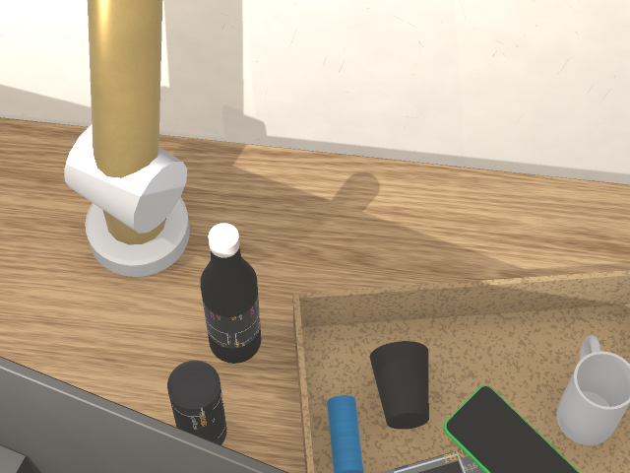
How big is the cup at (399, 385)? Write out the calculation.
Physical size ≈ 9.4 cm
Edge pixels: (398, 342), (401, 429)
Size in pixels = √((401 - 398)² + (429 - 342)²) = 87 px
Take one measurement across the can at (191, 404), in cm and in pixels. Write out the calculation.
Physical size ≈ 5.0 cm
Edge pixels: (172, 407), (221, 400)
Size in pixels = √((221 - 172)² + (407 - 400)²) = 49 px
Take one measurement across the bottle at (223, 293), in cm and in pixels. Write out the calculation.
Physical size ≈ 5.8 cm
Edge pixels: (202, 297), (257, 289)
Size in pixels = √((257 - 202)² + (297 - 289)²) = 56 px
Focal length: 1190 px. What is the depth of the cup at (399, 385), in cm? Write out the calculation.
Depth = focal length × physical size / size in pixels = 1190 × 9.4 / 87 = 128.6 cm
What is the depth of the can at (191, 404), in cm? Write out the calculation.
Depth = focal length × physical size / size in pixels = 1190 × 5.0 / 49 = 121.4 cm
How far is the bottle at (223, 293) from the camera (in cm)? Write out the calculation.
Depth = focal length × physical size / size in pixels = 1190 × 5.8 / 56 = 123.2 cm
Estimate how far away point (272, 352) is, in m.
1.362
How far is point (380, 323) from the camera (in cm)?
137.9
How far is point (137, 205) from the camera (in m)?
1.278
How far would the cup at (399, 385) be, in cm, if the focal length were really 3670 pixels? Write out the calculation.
Depth = focal length × physical size / size in pixels = 3670 × 9.4 / 87 = 396.5 cm
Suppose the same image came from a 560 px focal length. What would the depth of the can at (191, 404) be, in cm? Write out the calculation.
Depth = focal length × physical size / size in pixels = 560 × 5.0 / 49 = 57.1 cm
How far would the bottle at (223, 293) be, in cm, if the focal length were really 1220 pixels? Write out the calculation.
Depth = focal length × physical size / size in pixels = 1220 × 5.8 / 56 = 126.4 cm
